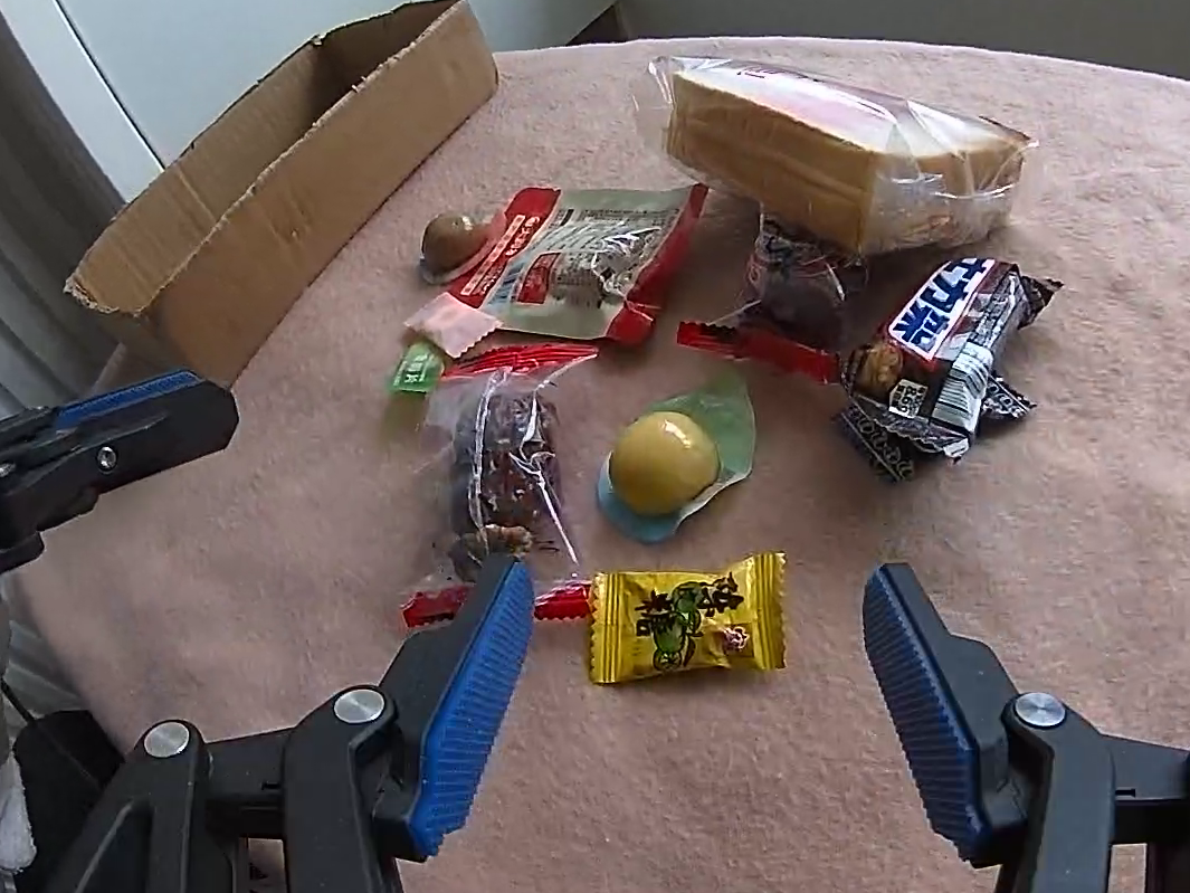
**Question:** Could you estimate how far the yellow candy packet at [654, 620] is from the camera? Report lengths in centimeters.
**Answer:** 15.8 cm

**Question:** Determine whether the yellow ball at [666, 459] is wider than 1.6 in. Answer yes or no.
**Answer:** No

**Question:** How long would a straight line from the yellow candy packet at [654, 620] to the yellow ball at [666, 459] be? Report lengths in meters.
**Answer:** 0.041 m

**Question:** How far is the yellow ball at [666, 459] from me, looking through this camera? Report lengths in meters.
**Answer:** 0.174 m

